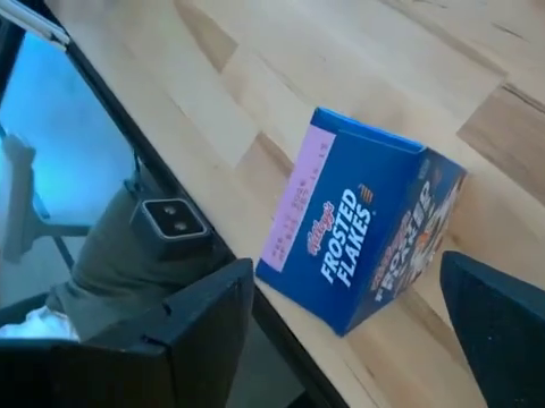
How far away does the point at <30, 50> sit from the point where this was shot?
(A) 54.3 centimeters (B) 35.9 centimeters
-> (A)
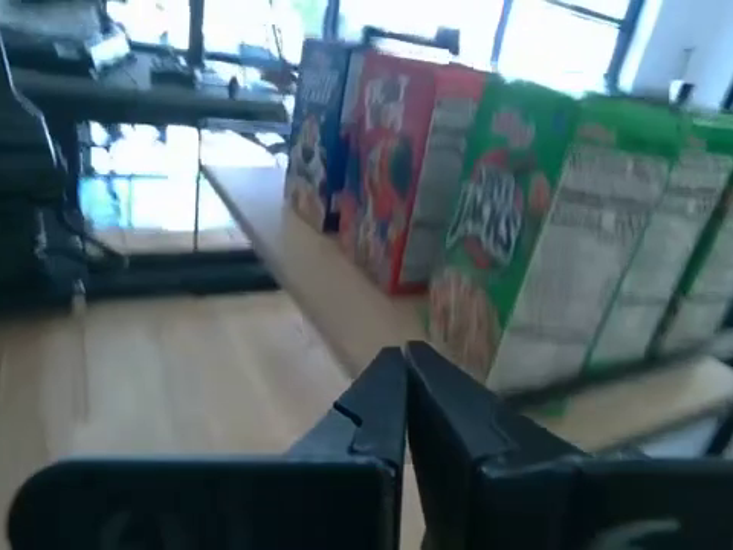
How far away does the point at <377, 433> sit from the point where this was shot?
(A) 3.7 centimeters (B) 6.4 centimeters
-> (B)
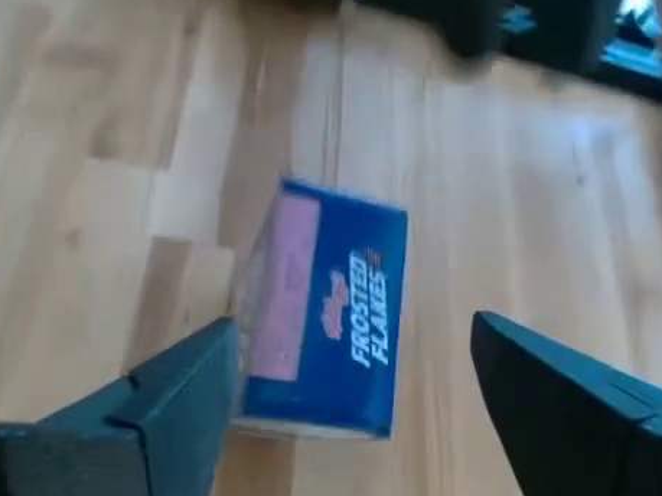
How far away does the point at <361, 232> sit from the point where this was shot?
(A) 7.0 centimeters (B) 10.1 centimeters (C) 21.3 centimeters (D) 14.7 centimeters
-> (D)
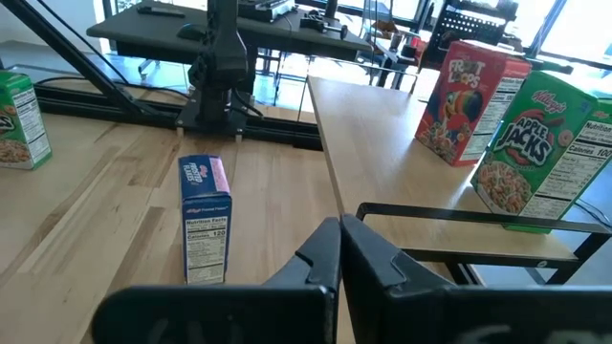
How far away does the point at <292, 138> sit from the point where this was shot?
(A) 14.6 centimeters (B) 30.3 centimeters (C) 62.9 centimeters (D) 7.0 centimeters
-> (C)
